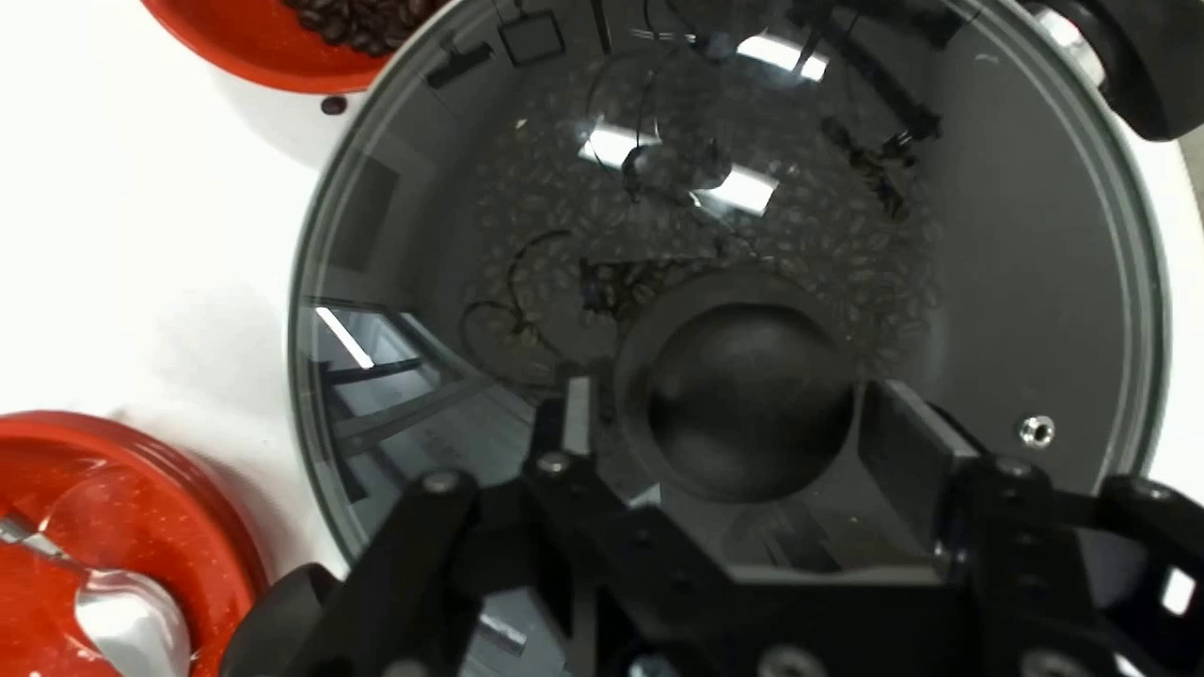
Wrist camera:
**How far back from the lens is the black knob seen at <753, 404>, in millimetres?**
158

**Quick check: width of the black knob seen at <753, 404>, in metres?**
0.046

